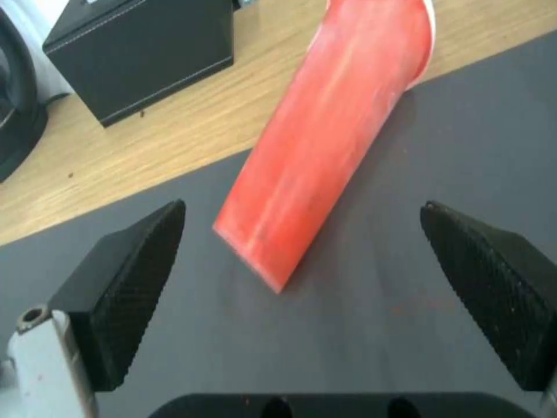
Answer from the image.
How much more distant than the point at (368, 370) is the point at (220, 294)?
5.3 cm.
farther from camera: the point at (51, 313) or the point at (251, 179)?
The point at (251, 179).
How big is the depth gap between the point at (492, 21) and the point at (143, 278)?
18.0 cm.
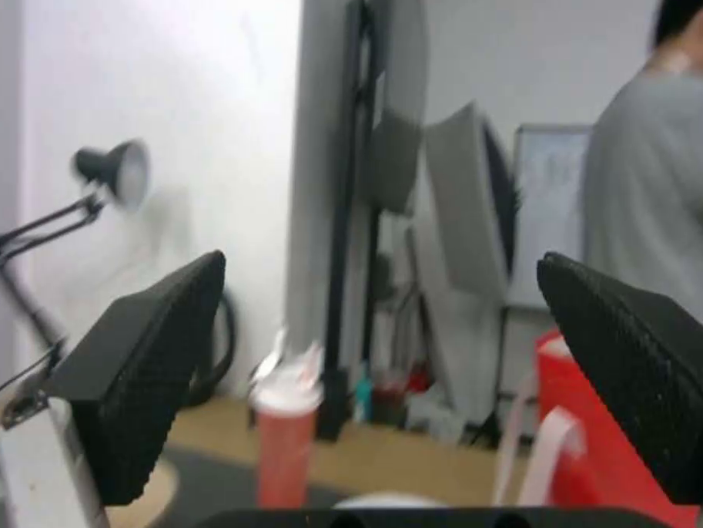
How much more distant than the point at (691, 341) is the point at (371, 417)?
122.4 cm.
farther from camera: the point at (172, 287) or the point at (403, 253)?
The point at (403, 253).
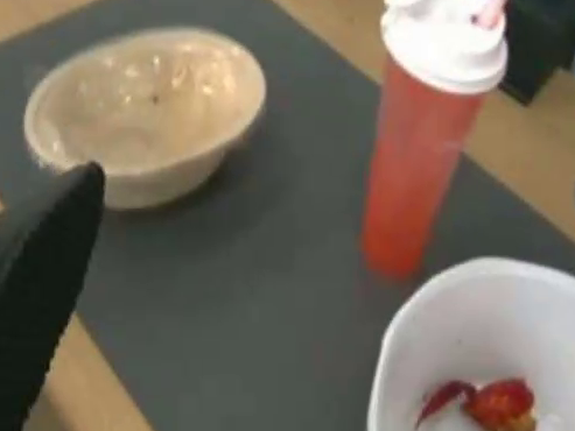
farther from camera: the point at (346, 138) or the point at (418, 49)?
The point at (346, 138).
